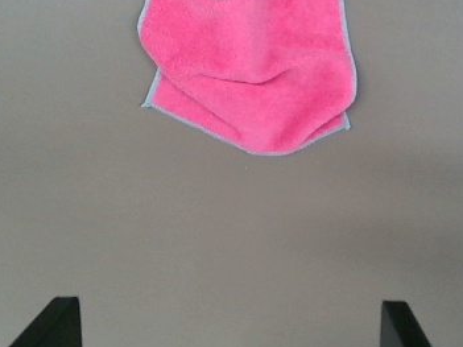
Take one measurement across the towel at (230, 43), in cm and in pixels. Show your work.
Real size ≈ 21.3 cm
Opposite edges: (141, 42), (348, 45)
Size in the image = √((348 - 141)² + (45 - 42)²) = 207 px
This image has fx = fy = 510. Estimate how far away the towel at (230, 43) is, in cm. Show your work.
Distance = focal length × real size / size in the image = 510 × 21.3 / 207 = 52.5 cm
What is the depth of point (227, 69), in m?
0.51
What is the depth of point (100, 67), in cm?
53.6
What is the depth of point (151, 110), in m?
0.55
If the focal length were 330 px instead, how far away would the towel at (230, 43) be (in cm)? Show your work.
Distance = focal length × real size / size in the image = 330 × 21.3 / 207 = 34.0 cm
